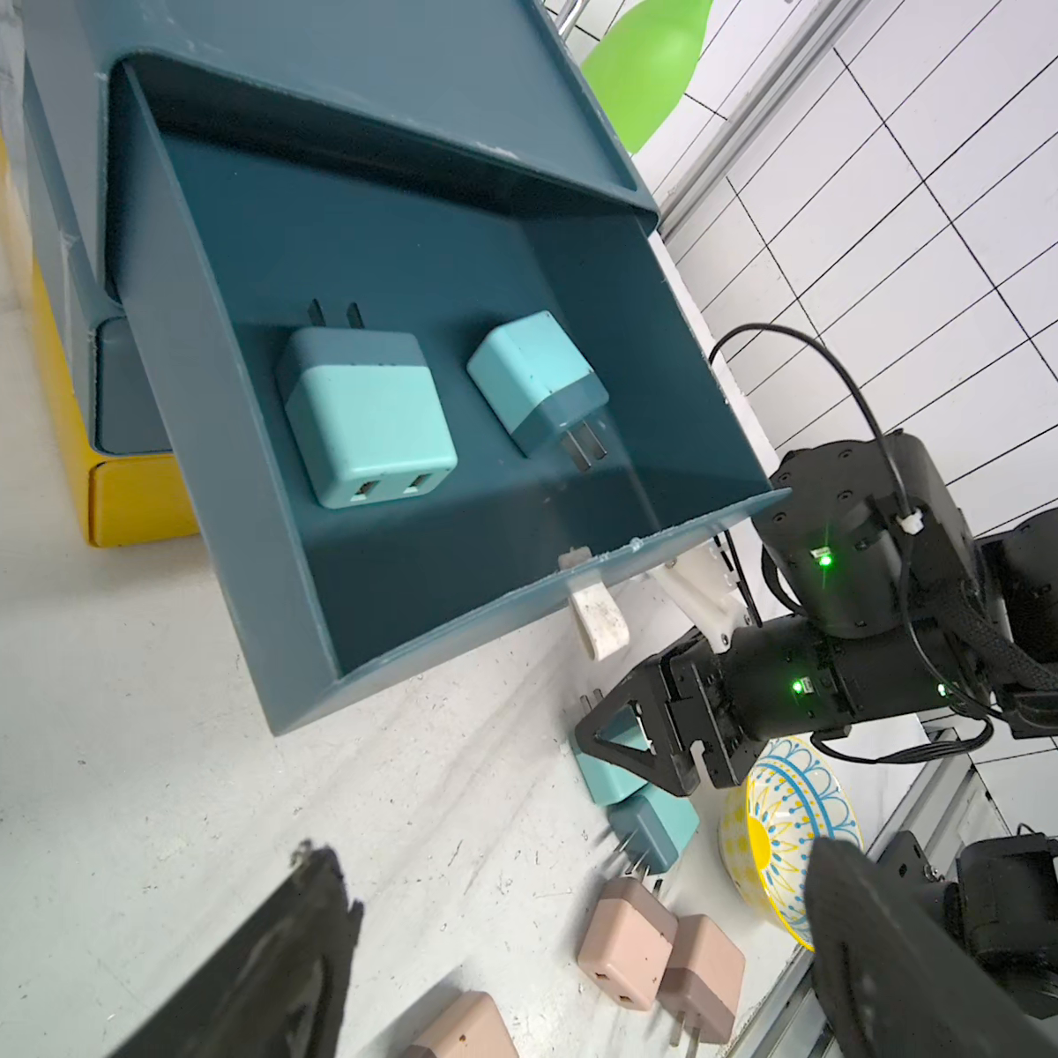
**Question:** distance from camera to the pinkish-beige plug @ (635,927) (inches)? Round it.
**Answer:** 13 inches

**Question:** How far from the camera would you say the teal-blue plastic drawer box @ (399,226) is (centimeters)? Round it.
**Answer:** 23 centimeters

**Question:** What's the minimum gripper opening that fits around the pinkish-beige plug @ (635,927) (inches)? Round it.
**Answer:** 2 inches

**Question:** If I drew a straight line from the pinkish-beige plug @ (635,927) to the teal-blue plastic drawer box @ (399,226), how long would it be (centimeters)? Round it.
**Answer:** 34 centimeters

